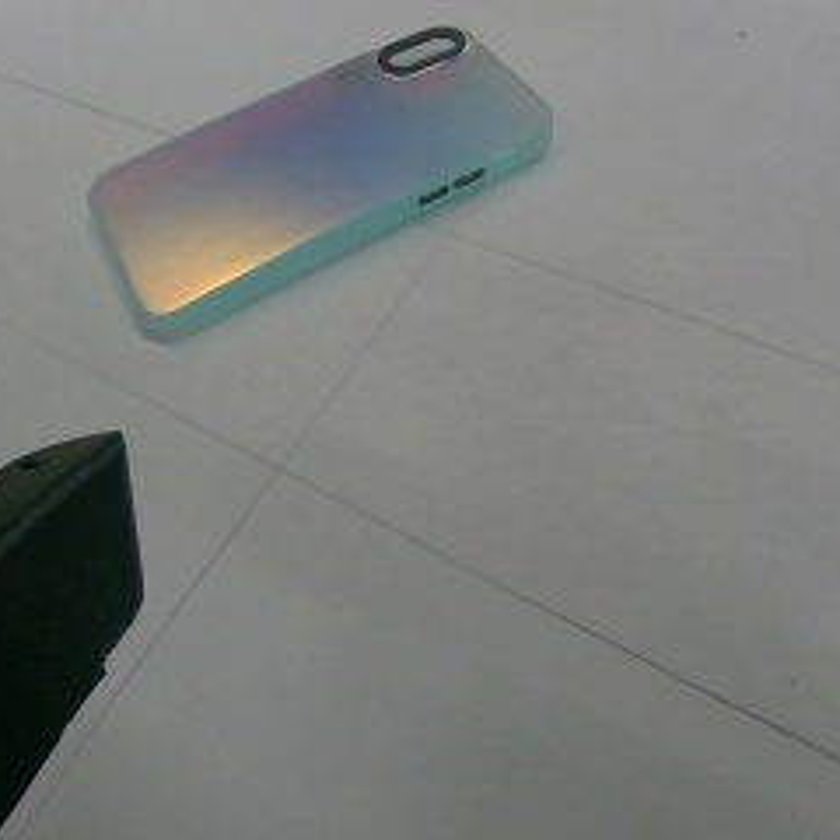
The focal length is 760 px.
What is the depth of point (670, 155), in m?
0.25
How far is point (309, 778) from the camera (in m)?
0.17
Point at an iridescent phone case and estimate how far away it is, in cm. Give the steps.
Position in the image: (386, 134)
Endpoints: (122, 265), (510, 71)
Span in the image = sqrt((510 - 122)^2 + (265 - 71)^2) = 434 px
Real span ≈ 14.7 cm
Depth = focal length * real span / span in the image = 760 * 14.7 / 434 = 25.7 cm
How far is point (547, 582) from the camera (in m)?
0.18
